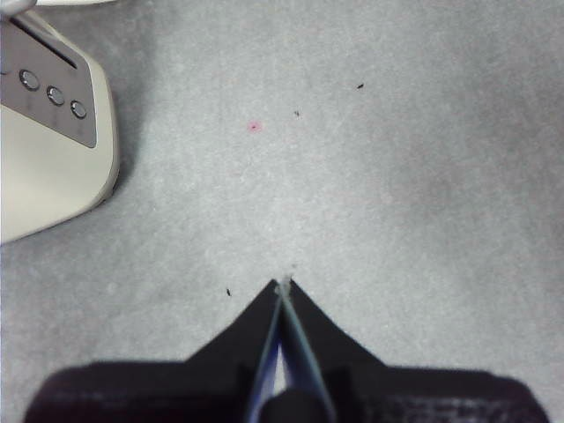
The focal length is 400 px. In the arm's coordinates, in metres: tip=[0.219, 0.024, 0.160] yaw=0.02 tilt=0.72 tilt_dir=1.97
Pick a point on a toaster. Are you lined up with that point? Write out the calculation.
Toaster: pixel (48, 132)
Spot straight below the gripper: (352, 308)
Error right in the picture ≈ -0.181 m
Error up in the picture ≈ 0.108 m
Picture right, in the arm's axes = (cos(yaw), sin(yaw)) = (cos(0.02), sin(0.02)) = (1.000, 0.020)
Picture up, in the arm's axes = (-sin(yaw), cos(yaw)) = (-0.020, 1.000)
Move = error right * picture right + error up * picture up = -0.181 * (1.000, 0.020) + 0.108 * (-0.020, 1.000) = (-0.183, 0.104) m
New position = tip + move = (0.219, 0.024) + (-0.183, 0.104) = (0.036, 0.128) m
Distance to move = sqrt((-0.183)^2 + 0.104^2) = 0.210 m
Lined up (within 0.02 m)? 0.210 >= 0.02, so no
